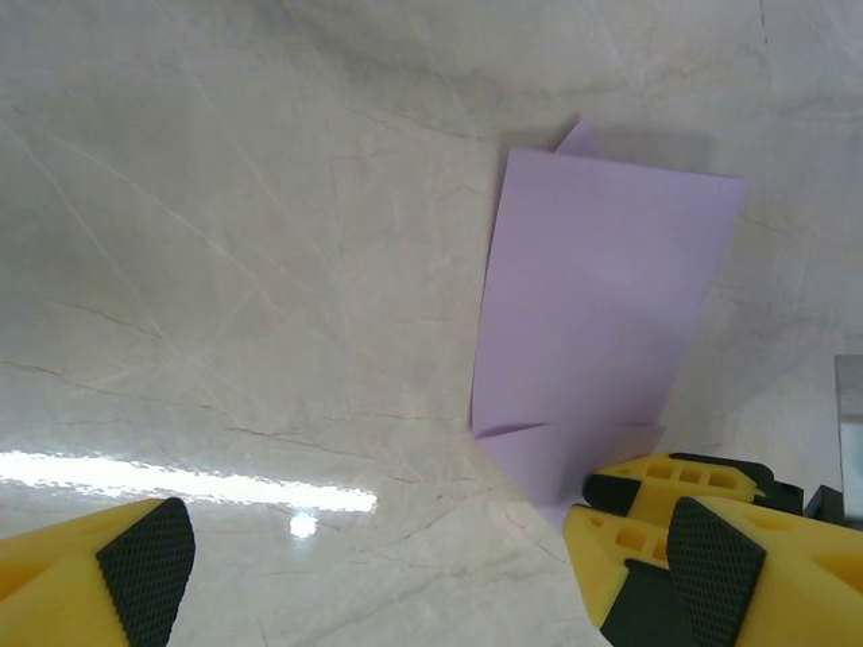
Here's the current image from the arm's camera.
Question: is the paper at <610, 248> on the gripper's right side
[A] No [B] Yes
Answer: [B] Yes

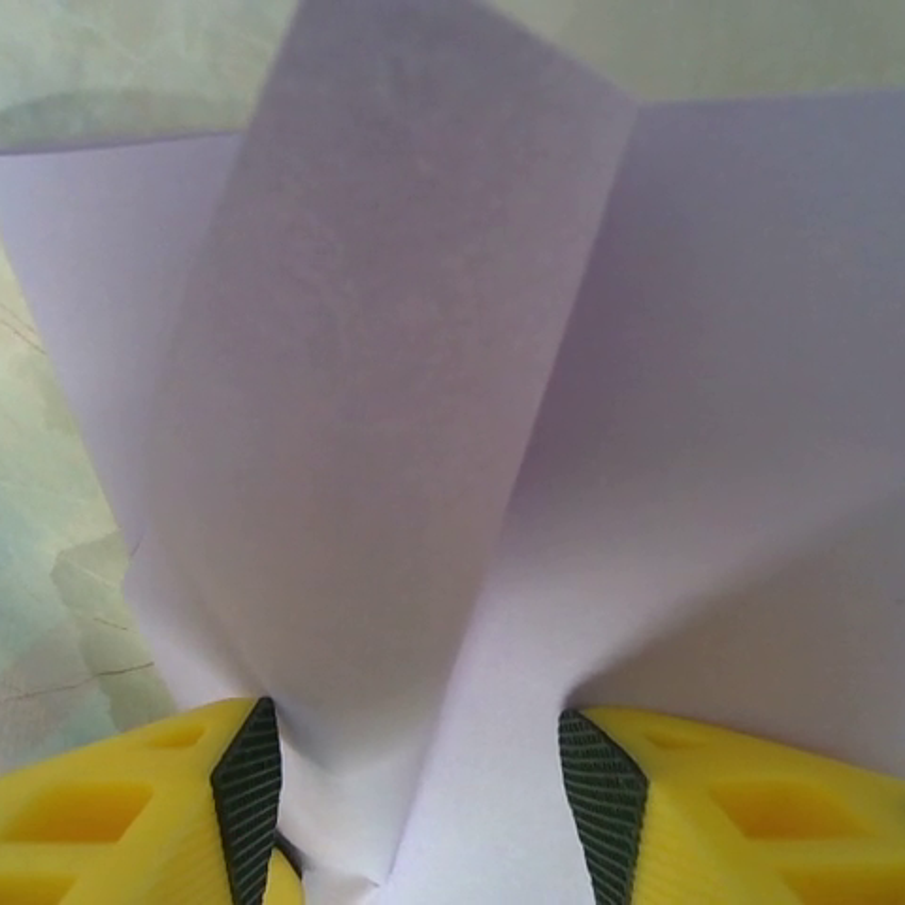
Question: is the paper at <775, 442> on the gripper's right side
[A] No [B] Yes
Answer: [B] Yes

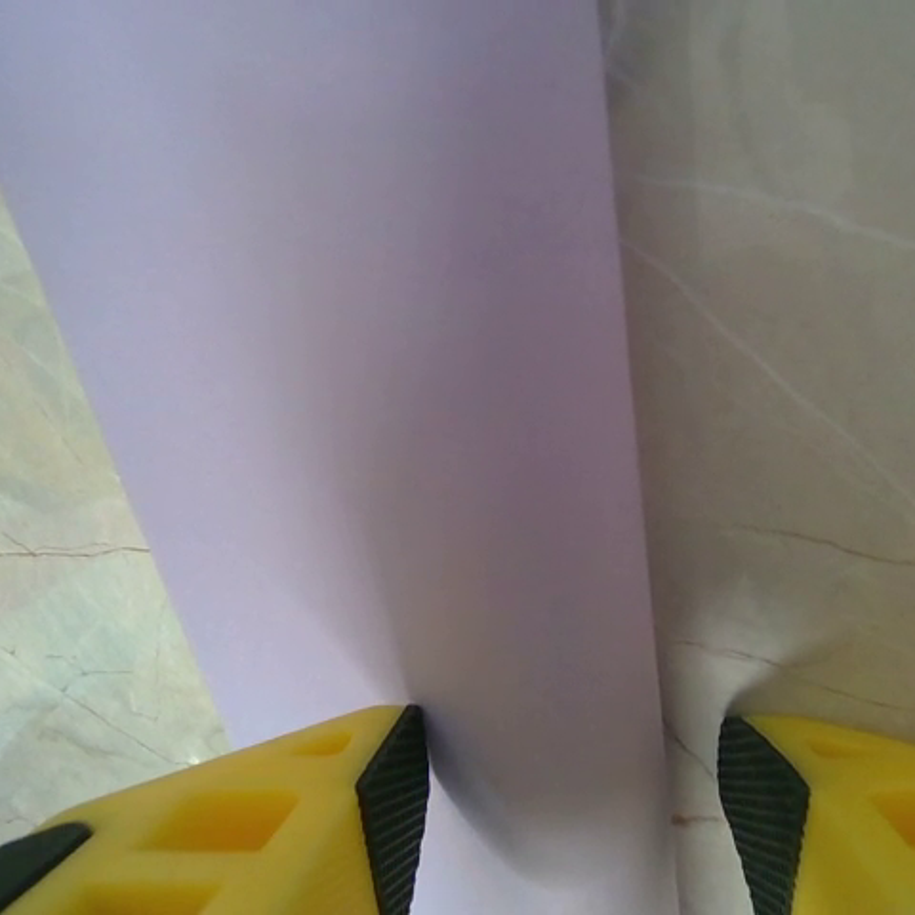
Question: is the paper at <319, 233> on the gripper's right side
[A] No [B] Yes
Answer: [A] No

